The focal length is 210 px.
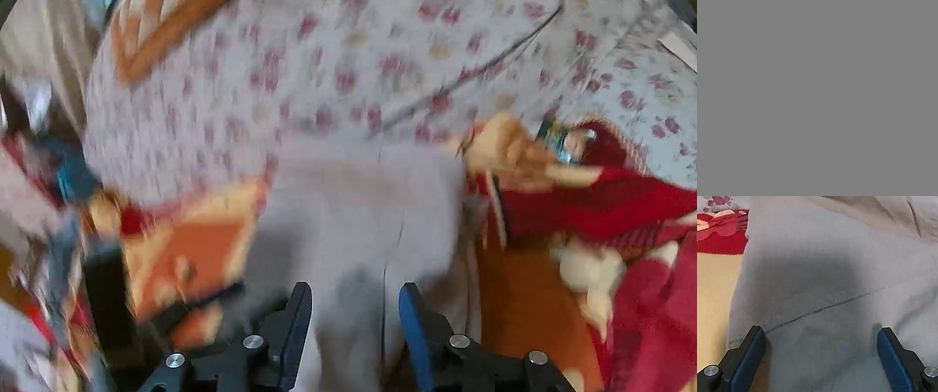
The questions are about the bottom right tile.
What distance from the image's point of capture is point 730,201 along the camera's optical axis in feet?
0.794

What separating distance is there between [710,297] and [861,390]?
0.152 metres

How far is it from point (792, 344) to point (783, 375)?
19 millimetres

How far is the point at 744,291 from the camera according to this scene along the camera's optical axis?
13.2 cm

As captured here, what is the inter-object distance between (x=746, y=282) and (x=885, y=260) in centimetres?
10.0

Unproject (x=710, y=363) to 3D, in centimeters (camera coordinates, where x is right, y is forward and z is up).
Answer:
(-8.2, 13.7, -5.5)

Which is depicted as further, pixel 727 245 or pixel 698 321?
pixel 727 245

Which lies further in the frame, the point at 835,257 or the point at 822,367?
the point at 835,257

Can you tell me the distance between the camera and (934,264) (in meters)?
0.143

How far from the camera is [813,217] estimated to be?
155 mm

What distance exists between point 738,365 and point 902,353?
75 millimetres

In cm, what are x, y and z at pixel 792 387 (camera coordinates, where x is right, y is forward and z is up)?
(-1.3, 10.1, -5.0)

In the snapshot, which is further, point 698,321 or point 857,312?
point 698,321

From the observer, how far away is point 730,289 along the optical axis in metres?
0.183

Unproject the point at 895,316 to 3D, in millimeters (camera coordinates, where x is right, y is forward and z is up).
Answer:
(51, 127, -15)

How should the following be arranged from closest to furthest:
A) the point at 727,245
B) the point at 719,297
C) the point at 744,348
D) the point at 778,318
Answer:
the point at 744,348 → the point at 778,318 → the point at 719,297 → the point at 727,245

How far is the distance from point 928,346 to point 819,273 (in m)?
0.087

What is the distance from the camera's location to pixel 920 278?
0.139 metres

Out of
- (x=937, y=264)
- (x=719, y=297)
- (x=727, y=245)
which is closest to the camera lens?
(x=937, y=264)

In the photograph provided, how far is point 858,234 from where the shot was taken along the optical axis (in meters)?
0.151

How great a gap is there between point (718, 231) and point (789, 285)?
0.563 ft

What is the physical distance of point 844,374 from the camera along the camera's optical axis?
107 mm

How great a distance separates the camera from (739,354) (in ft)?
0.290
